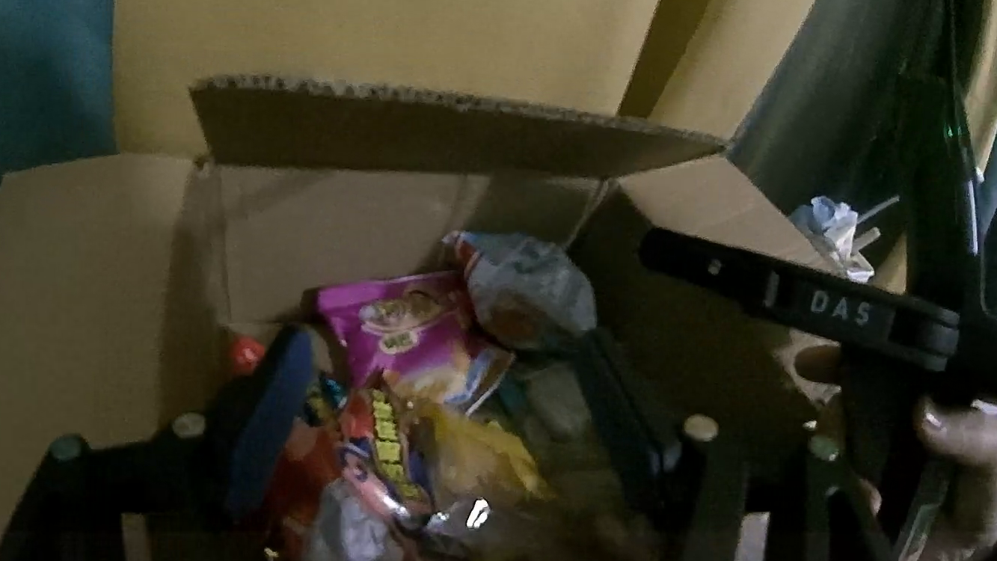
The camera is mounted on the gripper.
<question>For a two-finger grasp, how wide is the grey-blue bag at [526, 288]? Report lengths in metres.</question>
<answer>Looks like 0.067 m.</answer>
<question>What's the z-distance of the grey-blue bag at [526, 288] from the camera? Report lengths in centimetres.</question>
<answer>I'd estimate 25.1 cm.</answer>
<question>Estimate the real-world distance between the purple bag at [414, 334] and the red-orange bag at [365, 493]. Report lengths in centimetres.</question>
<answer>Somewhere around 10.9 cm.</answer>
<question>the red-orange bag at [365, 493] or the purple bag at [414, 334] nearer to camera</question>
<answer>Should be the red-orange bag.</answer>
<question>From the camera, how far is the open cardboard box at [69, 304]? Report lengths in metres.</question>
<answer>I'd estimate 0.117 m.</answer>
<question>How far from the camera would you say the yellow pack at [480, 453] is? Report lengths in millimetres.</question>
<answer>The yellow pack at [480, 453] sits about 196 mm away.</answer>
